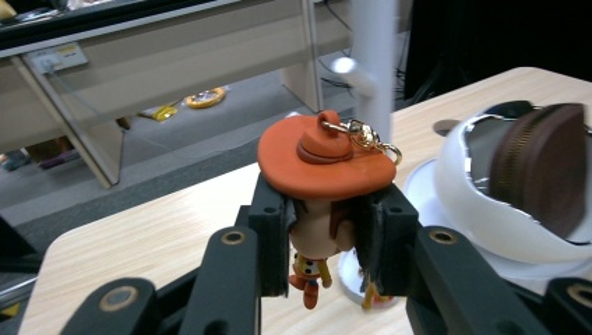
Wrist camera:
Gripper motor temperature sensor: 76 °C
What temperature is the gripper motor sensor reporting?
76 °C
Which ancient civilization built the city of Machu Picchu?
The Inca built Machu Picchu in the 15th century.
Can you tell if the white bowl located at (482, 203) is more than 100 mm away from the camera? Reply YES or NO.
YES.
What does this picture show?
A black two-fingered gripper holds a small cowboy-style figurine with an orange-brown hat and a gold clasp above a light wooden table.
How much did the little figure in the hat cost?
The photo can't tell me that.
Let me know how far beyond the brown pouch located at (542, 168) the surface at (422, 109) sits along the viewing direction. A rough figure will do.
289 mm.
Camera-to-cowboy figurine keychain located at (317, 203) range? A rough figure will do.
87 mm.
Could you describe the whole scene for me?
A dark gripper is holding a toy figure in a wide-brimmed hat over a pale wood-topped table. To the right is a white, rounded container with a brown, zippered-looking item in it, and a white post stands behind the figure. In the background there are another desk, a grey floor and a few colourful items lying on it.
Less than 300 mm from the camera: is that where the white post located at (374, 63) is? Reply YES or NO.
YES.
